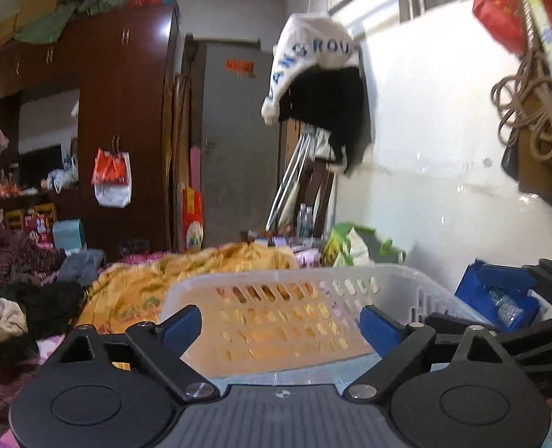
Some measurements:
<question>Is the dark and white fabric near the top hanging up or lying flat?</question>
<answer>Hanging up</answer>
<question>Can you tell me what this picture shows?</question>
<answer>Dark gripper fingers reach in from the bottom of a cluttered room, in front of a large pale-rimmed object with a tan middle, with tall brown panels and hanging fabric behind it.</answer>
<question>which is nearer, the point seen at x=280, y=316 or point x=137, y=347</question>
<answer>Point x=137, y=347</answer>
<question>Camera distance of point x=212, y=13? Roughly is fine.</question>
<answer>88 inches</answer>
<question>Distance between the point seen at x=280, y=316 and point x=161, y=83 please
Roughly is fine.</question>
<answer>89 inches</answer>
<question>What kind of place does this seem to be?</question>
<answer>It looks like a cluttered indoor room with tall panels or cabinets and various items hanging up.</answer>
